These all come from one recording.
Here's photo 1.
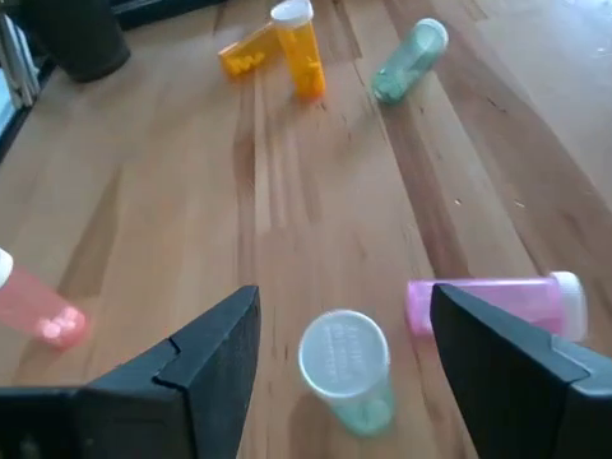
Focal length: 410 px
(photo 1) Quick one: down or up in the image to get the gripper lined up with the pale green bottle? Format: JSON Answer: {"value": "up"}
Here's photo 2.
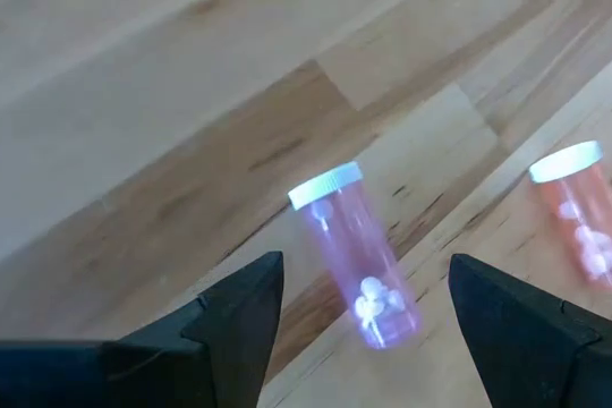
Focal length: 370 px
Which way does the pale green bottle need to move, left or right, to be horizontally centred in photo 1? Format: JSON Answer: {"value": "left"}
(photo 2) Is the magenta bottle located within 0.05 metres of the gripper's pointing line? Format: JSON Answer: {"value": true}
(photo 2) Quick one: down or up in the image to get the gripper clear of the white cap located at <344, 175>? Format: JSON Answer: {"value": "down"}
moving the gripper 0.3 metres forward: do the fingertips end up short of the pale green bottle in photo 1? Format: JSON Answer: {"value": false}
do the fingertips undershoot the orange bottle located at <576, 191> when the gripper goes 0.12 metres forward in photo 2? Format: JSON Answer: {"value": false}
